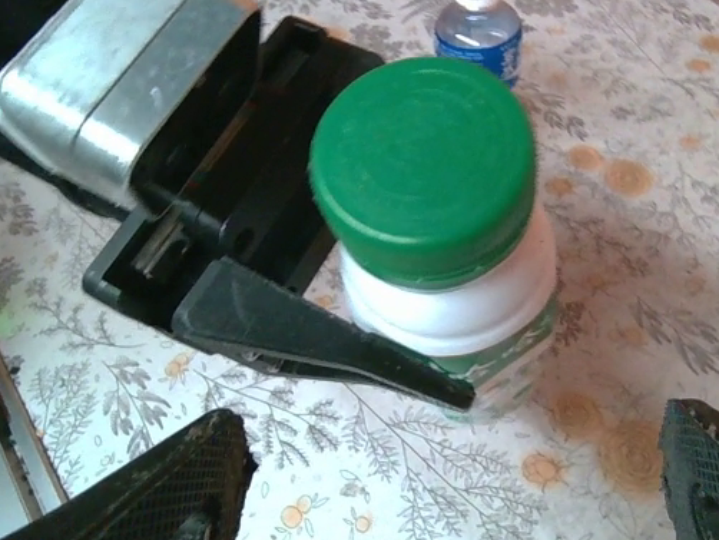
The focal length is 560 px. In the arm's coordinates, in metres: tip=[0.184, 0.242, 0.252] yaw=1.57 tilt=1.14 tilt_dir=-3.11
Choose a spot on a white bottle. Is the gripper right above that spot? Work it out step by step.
White bottle: at (463, 305)
Going straight down, the gripper lands: below the image
Error right in the image ≈ 0.002 m
Error up in the image ≈ 0.026 m
Image right, in the arm's axes = (cos(yaw), sin(yaw)) = (cos(1.57), sin(1.57)) = (0.001, 1.000)
Image up, in the arm's axes = (-sin(yaw), cos(yaw)) = (-1.000, 0.001)
Move = error right × image right + error up × image up = 0.002 × (0.001, 1.000) + 0.026 × (-1.000, 0.001) = (-0.026, 0.002) m
New position = tip + move = (0.184, 0.242) + (-0.026, 0.002) = (0.158, 0.244) m
Distance to move = √((-0.026)² + 0.002²) = 0.026 m
Lined up (within 0.02 m)? 0.026 ≥ 0.02, so no
